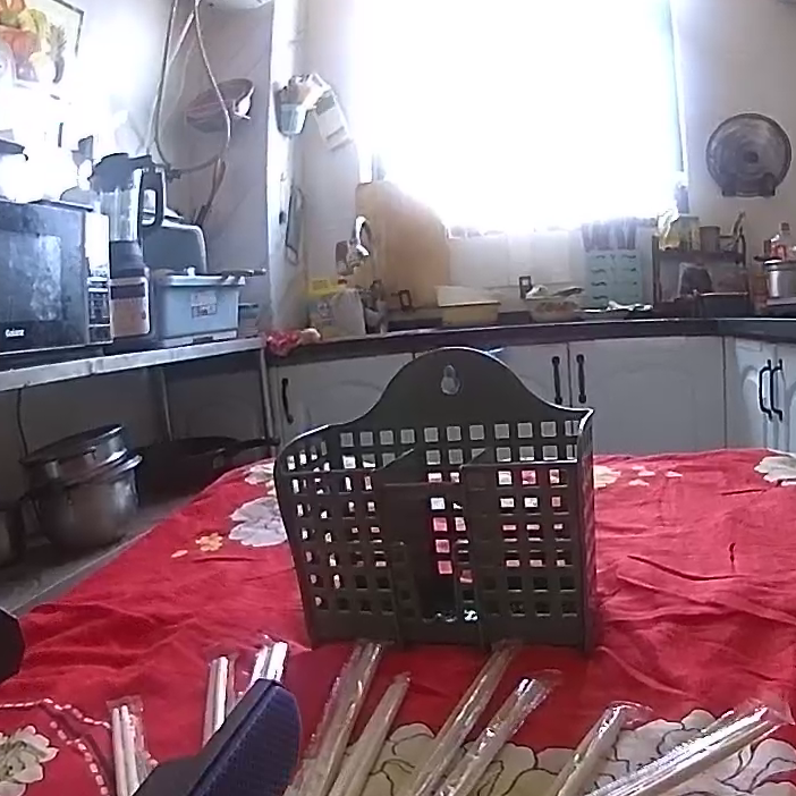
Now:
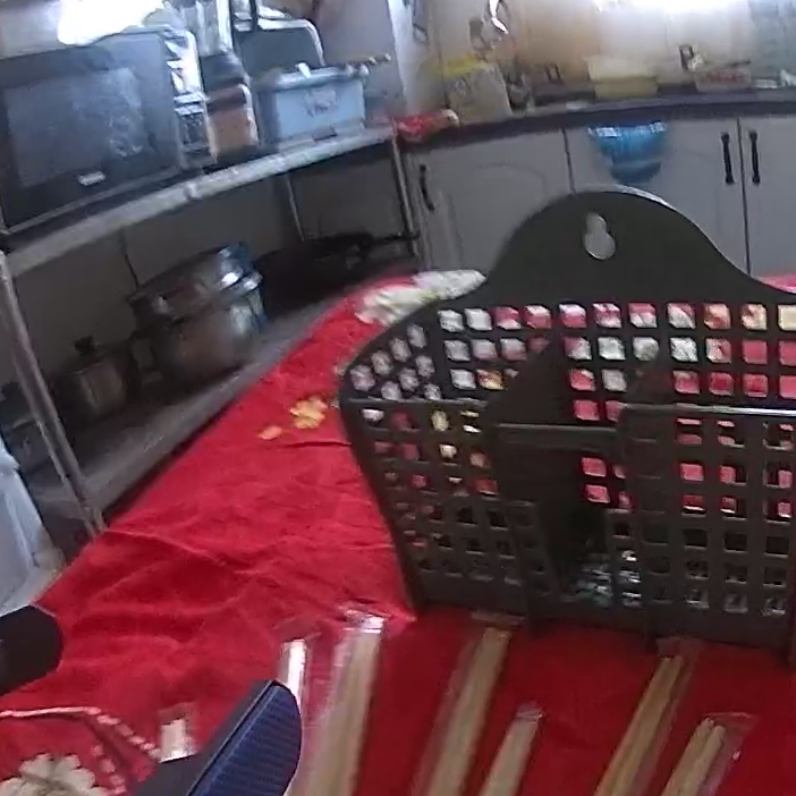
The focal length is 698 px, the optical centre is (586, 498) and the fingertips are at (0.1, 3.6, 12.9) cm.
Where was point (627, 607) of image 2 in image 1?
[468, 621]
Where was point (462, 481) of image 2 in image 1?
[357, 530]
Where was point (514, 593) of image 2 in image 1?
[388, 622]
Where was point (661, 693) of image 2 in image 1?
[493, 666]
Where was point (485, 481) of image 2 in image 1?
[373, 528]
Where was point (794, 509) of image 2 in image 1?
[574, 529]
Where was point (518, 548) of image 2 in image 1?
[393, 581]
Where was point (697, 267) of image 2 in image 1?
[516, 401]
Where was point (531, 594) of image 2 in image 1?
[400, 621]
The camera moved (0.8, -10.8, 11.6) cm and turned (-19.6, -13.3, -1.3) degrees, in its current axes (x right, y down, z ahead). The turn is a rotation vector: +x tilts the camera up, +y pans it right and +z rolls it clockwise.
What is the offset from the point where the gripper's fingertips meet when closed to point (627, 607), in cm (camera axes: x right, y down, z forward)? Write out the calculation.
In image 1: (468, 621)
Lens distortion: small
Without the rotation = (468, 621) rotated by (19.6, 13.3, 1.3) degrees = (633, 378)
Parallax in y = 378 - 607 = -229 px
Pixels from centre = 378 - 498 = -120 px
Depth = (focal length * move down - pixels from centre * move ahead) / parallax = (698 * (-10.8) - (-120) * 11.6) / (-229) = (-7538.4 - (-1392)) / (-229) = -6146.4 / (-229) = 26.8 cm
Right of the camera = (x - centre x) * depth / focal length = (627 - 586) * 26.8 / 698 = 1.6 cm
Down from the camera = (y - centre y) * depth / focal length = (607 - 498) * 26.8 / 698 = 4.2 cm
Offset = (right, down, depth) - fingertips = (1.6, 4.2, 26.8) - (0.1, 3.6, 12.9) = (1.5, 0.6, 13.9) cm
Between the fingers? no
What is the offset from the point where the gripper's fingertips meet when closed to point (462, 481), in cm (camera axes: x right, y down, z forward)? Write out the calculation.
In image 1: (357, 530)
Lens distortion: small
Without the rotation = (357, 530) rotated by (19.6, 13.3, 1.3) degrees = (524, 285)
Parallax in y = 285 - 481 = -196 px
Pixels from centre = 285 - 498 = -213 px
Depth = (focal length * move down - pixels from centre * move ahead) / parallax = (698 * (-10.8) - (-213) * 11.6) / (-196) = (-7538.4 - (-2470.8)) / (-196) = -5067.6 / (-196) = 25.9 cm
Right of the camera = (x - centre x) * depth / focal length = (462 - 586) * 25.9 / 698 = -4.6 cm
Down from the camera = (y - centre y) * depth / focal length = (481 - 498) * 25.9 / 698 = -0.6 cm
Offset = (right, down, depth) - fingertips = (-4.6, -0.6, 25.9) - (0.1, 3.6, 12.9) = (-4.7, -4.2, 13.0) cm
Between the fingers? no
